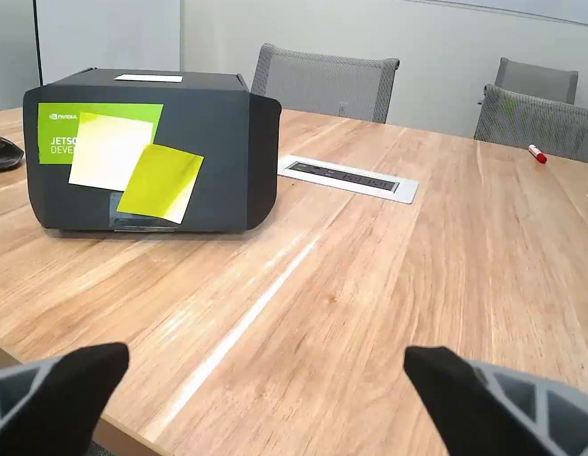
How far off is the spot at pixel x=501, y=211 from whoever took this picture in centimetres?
Around 67.4 cm.
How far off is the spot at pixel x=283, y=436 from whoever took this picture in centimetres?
Around 26.0 cm.
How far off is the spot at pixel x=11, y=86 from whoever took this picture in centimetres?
Around 223.0 cm.
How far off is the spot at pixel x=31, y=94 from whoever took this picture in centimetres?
Around 42.9 cm.
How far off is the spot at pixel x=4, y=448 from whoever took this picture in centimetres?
Around 6.4 cm.
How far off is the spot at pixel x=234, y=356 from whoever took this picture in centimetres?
Around 31.8 cm.
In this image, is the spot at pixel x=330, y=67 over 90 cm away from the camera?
Yes.
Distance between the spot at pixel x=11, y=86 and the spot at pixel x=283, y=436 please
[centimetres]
Around 270.0 cm.
